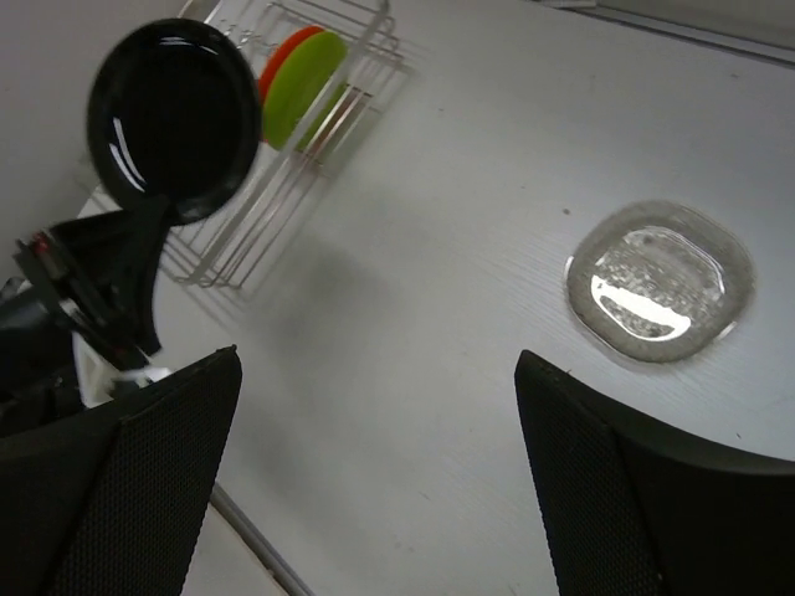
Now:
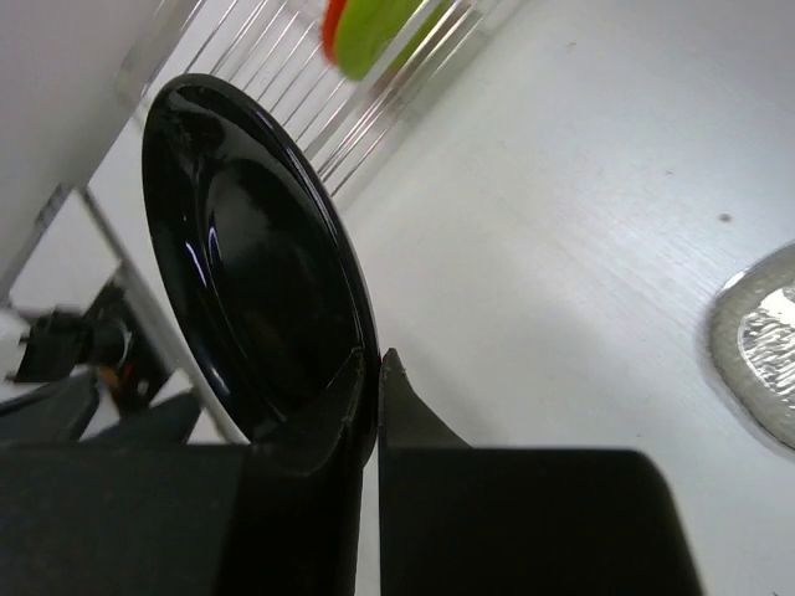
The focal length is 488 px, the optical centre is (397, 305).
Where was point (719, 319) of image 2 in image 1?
[573, 281]
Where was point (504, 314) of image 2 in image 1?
[420, 311]
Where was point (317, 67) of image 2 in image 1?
hidden
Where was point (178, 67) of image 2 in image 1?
hidden
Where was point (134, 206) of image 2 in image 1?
hidden
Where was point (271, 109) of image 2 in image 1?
hidden
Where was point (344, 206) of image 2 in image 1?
[281, 252]
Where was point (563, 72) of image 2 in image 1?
[437, 129]
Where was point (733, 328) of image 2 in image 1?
[584, 286]
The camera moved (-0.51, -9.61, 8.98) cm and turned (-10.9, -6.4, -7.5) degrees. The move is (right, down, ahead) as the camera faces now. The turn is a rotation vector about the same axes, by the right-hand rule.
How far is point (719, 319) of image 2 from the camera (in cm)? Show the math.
Match in image 1: (573, 281)
Lens distortion: small
Corrected for the turn = (573, 281) rotated by (10.9, 6.4, 7.5) degrees = (651, 212)
Parallax in y = 212 - 319 = -107 px
Pixels from centre = 212 - 305 = -93 px
Depth = (focal length * move down - pixels from centre * move ahead) / parallax = (488 * (-9.61) - (-93) * 8.98) / (-107) = (-4689.68 - (-835.14)) / (-107) = -3854.54 / (-107) = 36.0 cm
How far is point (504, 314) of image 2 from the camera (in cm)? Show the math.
Match in image 1: (420, 311)
Lens distortion: small
Corrected for the turn = (420, 311) rotated by (10.9, 6.4, 7.5) degrees = (481, 224)
Parallax in y = 224 - 314 = -90 px
Pixels from centre = 224 - 305 = -81 px
Depth = (focal length * move down - pixels from centre * move ahead) / parallax = (488 * (-9.61) - (-81) * 8.98) / (-90) = (-4689.68 - (-727.38)) / (-90) = -3962.3 / (-90) = 44.0 cm
